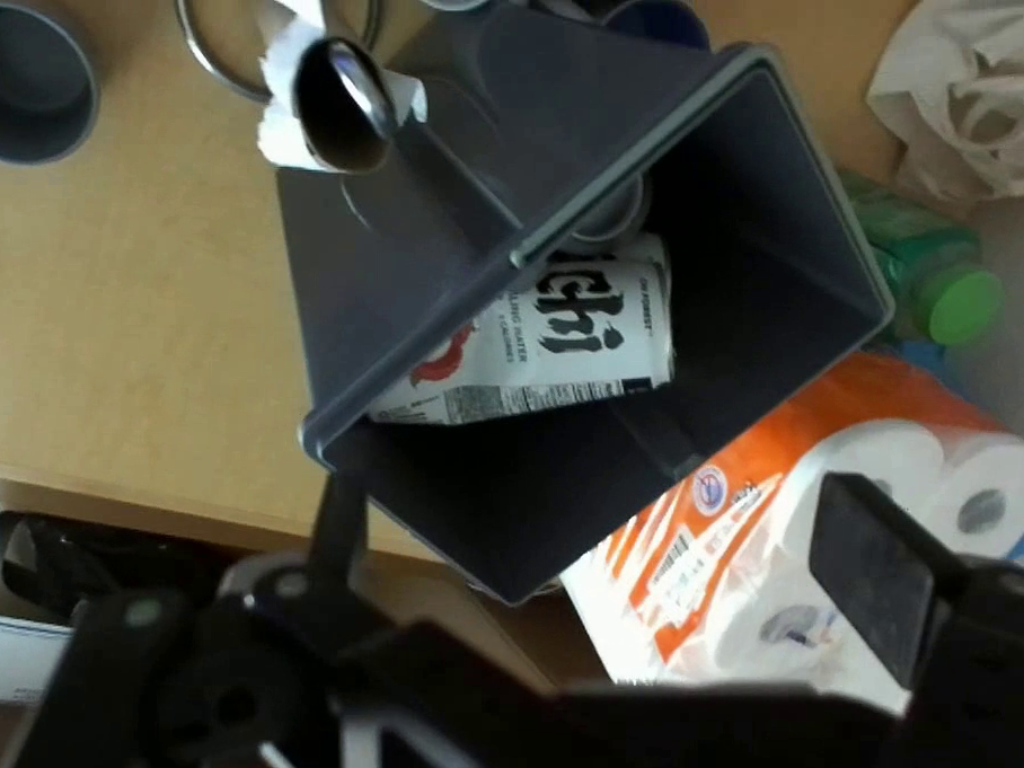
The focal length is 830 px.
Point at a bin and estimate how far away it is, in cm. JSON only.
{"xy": [575, 105], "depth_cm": 33.8}
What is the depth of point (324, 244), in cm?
43.8
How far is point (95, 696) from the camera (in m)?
0.092
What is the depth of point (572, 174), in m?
0.303
